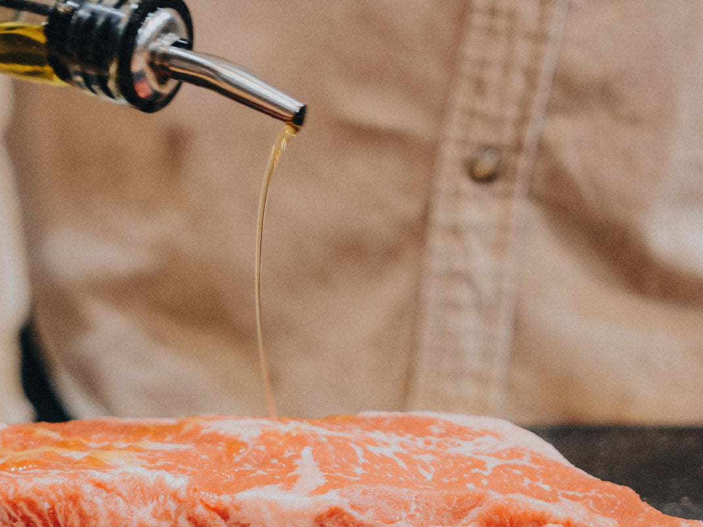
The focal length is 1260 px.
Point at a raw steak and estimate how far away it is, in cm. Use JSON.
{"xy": [286, 518], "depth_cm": 36.5}
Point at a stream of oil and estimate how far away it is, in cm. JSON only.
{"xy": [259, 258], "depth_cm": 41.8}
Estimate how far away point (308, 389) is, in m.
0.584
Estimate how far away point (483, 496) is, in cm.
37.0
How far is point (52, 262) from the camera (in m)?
0.601
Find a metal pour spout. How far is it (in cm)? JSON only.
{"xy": [225, 81], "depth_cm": 37.5}
